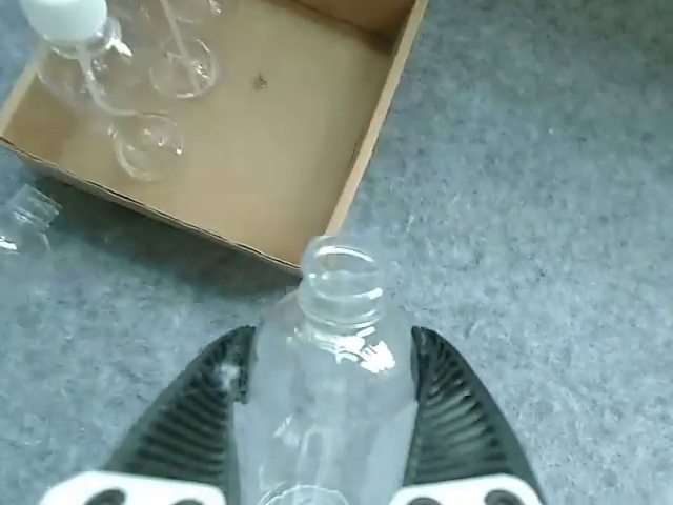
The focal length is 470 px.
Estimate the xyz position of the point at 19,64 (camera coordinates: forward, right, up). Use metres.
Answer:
(0.249, -0.174, 0.100)

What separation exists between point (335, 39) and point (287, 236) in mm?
119

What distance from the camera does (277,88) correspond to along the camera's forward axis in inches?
10.41

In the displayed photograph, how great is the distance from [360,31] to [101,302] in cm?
20.4

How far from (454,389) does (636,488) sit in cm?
22.0

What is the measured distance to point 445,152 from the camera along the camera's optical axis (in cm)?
27.2

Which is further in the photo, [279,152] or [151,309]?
[279,152]

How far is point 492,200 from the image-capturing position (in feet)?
0.886

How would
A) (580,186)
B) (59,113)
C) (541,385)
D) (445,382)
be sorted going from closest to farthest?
(445,382) → (59,113) → (541,385) → (580,186)

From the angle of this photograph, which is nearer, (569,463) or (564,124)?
(569,463)

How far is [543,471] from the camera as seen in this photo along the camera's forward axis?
245 mm

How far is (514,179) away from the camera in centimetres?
27.4

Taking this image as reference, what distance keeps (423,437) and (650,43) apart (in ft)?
1.085

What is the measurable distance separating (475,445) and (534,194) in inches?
8.61

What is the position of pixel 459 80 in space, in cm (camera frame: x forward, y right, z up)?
(28.2, 6.5, 10.2)

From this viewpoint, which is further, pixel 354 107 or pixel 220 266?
pixel 354 107

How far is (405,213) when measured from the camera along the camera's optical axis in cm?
26.2

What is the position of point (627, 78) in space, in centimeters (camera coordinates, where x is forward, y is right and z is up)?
(29.8, 17.5, 11.0)

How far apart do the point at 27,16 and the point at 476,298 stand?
22.4 centimetres

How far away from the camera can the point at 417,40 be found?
28.3 cm

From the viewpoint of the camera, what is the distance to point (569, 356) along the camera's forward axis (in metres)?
0.258

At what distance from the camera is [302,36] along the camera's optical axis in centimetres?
27.2

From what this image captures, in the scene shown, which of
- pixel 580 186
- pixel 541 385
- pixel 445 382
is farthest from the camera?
pixel 580 186
